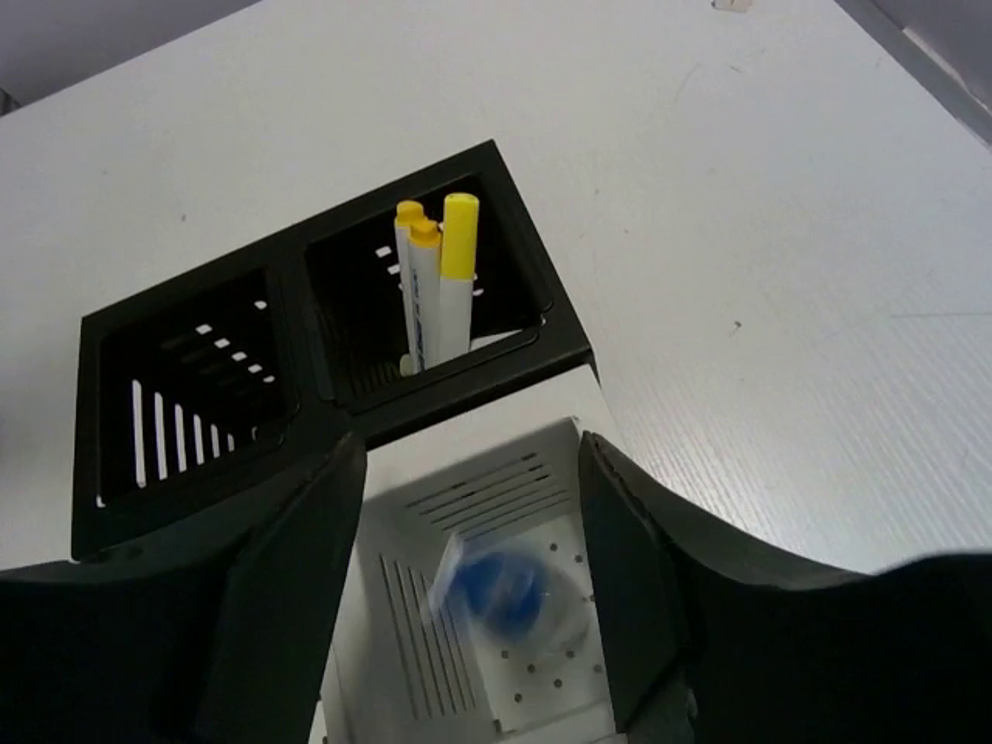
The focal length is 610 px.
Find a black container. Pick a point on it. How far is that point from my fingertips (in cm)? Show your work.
Where the fingertips would meet: at (470, 449), depth ≈ 14.9 cm
Black container: at (233, 371), depth ≈ 28.9 cm
Forward = object depth − fingertip depth = 28.9 − 14.9 = 14.0 cm
Right of the fingertips ≈ -12.0 cm
Down from the fingertips ≈ -2.1 cm
Total distance = √(forward² + right² + down²) = √(14.0² + (-12.0)² + (-2.1)²) = 18.6 cm
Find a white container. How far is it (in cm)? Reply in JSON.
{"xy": [490, 473], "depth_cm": 19.5}
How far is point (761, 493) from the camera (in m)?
0.283
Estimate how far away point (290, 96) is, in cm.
50.2
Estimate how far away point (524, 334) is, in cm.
19.9
